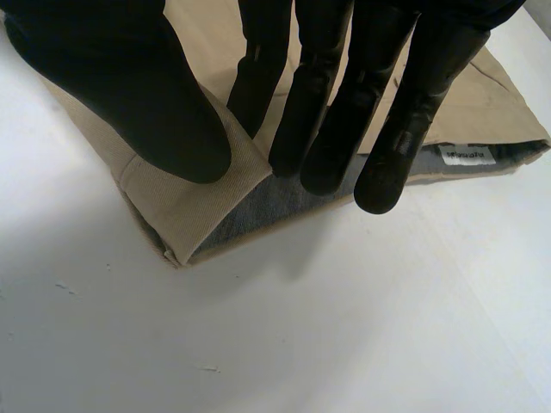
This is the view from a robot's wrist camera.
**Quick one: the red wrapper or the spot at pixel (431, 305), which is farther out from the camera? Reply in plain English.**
I don't see the red wrapper anywhere in the frame.

**Find the depth of the spot at pixel (521, 73). No need to be exact. Reply in plain English.**
Looks like 43 centimeters.

**Does the photo show a small white label?**
yes

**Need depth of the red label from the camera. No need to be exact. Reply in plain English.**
I'd need a view that shows the red label, and this one doesn't.

